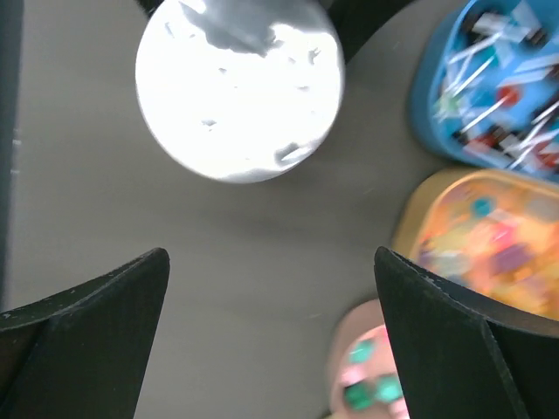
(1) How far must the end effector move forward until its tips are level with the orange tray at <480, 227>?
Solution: 7.2 cm more.
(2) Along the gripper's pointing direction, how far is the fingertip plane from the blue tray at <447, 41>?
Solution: The blue tray at <447, 41> is 11.7 cm ahead.
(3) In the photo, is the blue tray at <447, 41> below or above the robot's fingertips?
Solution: The blue tray at <447, 41> appears above the robot's fingertips in the photo.
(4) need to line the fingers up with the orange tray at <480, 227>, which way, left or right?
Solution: right
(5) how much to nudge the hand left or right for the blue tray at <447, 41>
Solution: Something like 9.9 cm right.
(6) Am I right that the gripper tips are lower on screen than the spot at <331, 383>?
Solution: No.
